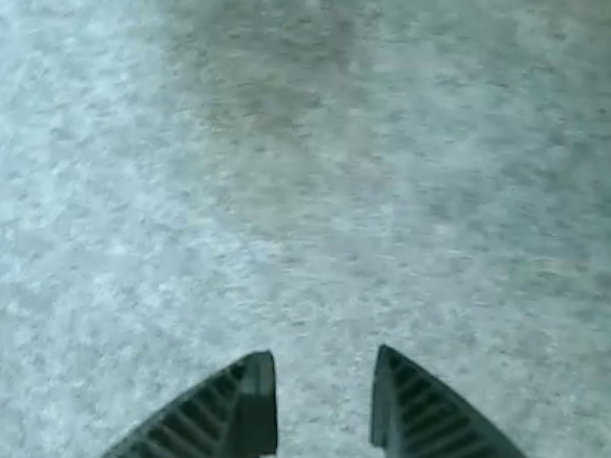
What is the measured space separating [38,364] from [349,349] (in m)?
0.134

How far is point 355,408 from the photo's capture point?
0.263m

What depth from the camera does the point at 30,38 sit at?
0.277 metres

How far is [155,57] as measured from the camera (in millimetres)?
268

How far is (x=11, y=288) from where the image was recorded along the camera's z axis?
0.287 m

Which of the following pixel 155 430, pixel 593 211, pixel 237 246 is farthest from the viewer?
pixel 237 246

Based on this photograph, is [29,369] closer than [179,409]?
No

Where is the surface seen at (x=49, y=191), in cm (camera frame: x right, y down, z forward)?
(-10.5, -1.5, 28.0)

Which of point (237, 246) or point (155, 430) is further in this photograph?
point (237, 246)

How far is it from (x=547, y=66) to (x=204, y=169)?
5.22 inches

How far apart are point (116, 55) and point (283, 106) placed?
0.231 feet

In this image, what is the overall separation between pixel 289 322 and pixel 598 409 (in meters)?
0.120

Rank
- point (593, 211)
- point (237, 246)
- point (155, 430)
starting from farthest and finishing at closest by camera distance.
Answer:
point (237, 246)
point (593, 211)
point (155, 430)

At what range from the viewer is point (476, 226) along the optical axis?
0.250 metres

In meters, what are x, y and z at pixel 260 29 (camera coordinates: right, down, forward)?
(-0.017, -0.076, 0.259)

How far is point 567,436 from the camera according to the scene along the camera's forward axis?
0.248 m

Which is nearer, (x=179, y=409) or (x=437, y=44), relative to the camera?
(x=179, y=409)

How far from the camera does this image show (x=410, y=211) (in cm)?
25.4

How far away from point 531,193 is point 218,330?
0.132 meters

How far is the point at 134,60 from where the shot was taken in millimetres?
269

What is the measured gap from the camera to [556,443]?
249 millimetres

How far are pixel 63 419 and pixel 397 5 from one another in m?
0.216

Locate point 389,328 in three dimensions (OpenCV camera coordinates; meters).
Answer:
(0.033, 0.039, 0.258)
